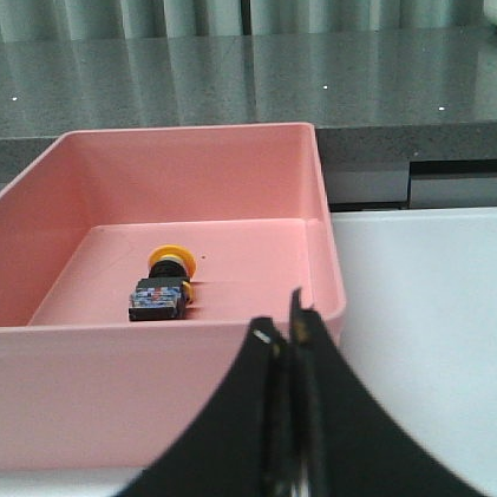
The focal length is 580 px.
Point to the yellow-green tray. Not in frame.
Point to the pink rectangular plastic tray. (78, 385)
